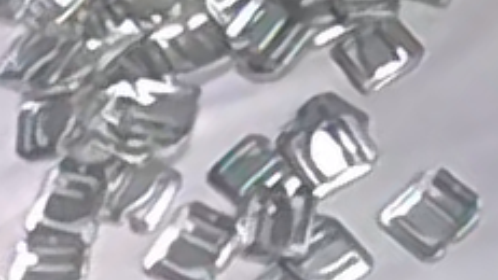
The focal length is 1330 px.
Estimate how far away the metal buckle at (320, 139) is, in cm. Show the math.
Edges: (308, 100), (362, 178)
Actual size ~ 4.0 cm
Size in the image = sqrt((362 - 308)**2 + (178 - 100)**2) = 95 px
Distance from the camera = focal length * actual size / size in the image = 1330 * 4.0 / 95 = 56.0 cm
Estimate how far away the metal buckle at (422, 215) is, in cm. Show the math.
Edges: (400, 246), (464, 183)
Actual size ~ 3.7 cm
Size in the image = sqrt((464 - 400)**2 + (246 - 183)**2) = 90 px
Distance from the camera = focal length * actual size / size in the image = 1330 * 3.7 / 90 = 54.7 cm
